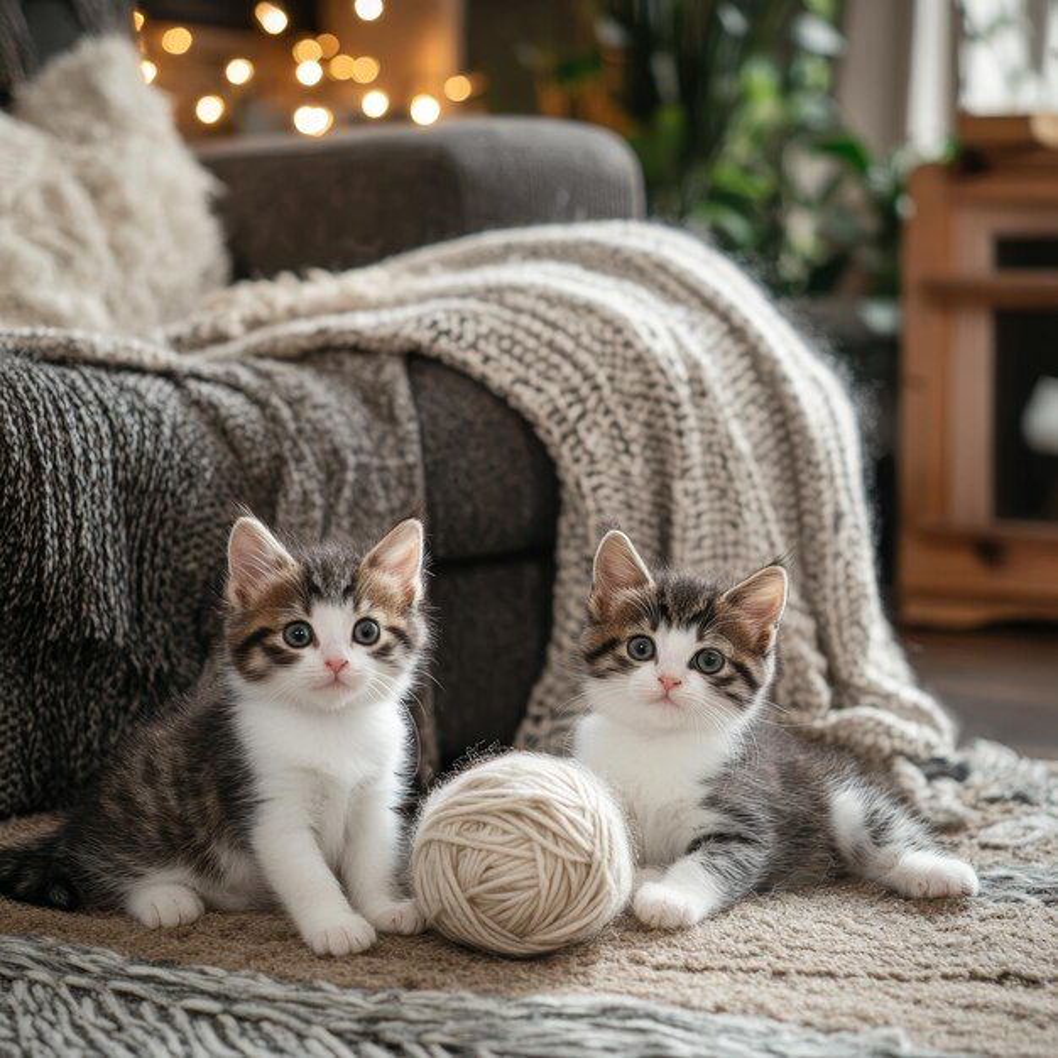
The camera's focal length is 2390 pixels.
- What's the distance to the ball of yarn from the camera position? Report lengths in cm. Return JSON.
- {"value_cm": 105.5}
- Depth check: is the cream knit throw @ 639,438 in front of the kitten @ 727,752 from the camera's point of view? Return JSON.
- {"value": false}
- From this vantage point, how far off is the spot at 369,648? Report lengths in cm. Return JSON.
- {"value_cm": 109.5}
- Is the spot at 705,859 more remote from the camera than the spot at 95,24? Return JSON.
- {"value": false}
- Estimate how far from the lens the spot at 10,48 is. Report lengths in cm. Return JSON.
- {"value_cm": 156.5}
